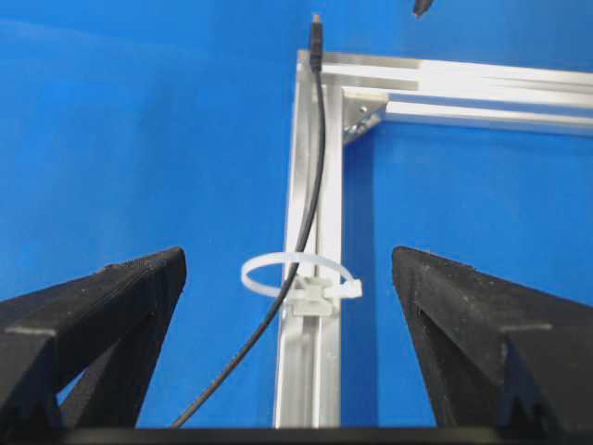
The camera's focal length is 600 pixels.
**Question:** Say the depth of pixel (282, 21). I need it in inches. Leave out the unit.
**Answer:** 17.3

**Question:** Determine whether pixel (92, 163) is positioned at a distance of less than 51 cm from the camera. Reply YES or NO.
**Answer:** YES

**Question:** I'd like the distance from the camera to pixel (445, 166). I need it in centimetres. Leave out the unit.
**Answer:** 38.4

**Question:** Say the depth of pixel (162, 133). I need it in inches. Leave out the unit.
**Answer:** 15.0

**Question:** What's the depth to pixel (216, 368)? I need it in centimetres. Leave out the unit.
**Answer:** 30.7

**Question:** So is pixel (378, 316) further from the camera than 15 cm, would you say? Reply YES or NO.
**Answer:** YES

